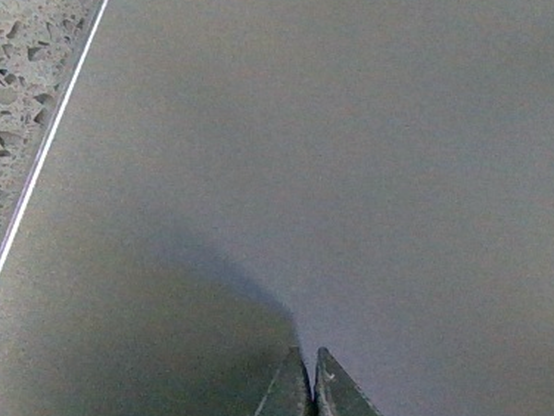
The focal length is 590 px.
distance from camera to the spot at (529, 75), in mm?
Close to 147 millimeters.

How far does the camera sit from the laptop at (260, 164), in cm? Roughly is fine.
The laptop at (260, 164) sits about 10 centimeters away.

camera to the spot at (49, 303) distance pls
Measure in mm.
About 80 millimeters.

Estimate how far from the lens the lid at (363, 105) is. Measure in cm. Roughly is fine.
It's 11 centimeters away.

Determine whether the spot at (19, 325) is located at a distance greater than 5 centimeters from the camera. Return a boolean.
True

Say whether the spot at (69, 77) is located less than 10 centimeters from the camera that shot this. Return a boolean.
True

